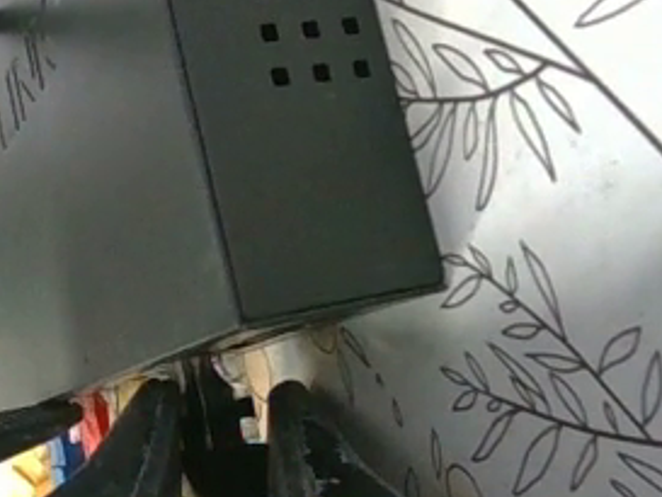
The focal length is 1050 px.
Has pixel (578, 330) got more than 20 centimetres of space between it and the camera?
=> No.
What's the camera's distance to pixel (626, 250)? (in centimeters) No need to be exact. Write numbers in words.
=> Nine centimetres.
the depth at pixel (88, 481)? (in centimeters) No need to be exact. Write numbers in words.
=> Ten centimetres.
